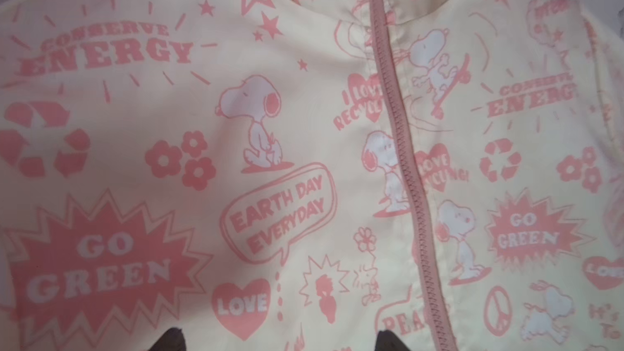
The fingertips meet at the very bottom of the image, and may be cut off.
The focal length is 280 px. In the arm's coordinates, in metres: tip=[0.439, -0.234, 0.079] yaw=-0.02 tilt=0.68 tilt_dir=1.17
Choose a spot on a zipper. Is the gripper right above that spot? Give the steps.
Zipper: pixel (409, 185)
Where the gripper would land: (256, 309)
Gap right in the picture: about 0.097 m
Gap up in the picture: about 0.064 m
Picture right, in the arm's axes = (cos(yaw), sin(yaw)) = (cos(-0.02), sin(-0.02)) = (1.000, -0.020)
Picture up, in the arm's axes = (-sin(yaw), cos(yaw)) = (0.020, 1.000)
Move = gap right * picture right + gap up * picture up = 0.097 * (1.000, -0.020) + 0.064 * (0.020, 1.000) = (0.098, 0.062) m
Target = tip + move = (0.439, -0.234) + (0.098, 0.062) = (0.537, -0.172) m
Distance to move = sqrt(0.098^2 + 0.062^2) = 0.116 m
Lined up (within 0.02 m)? 0.116 >= 0.02, so no
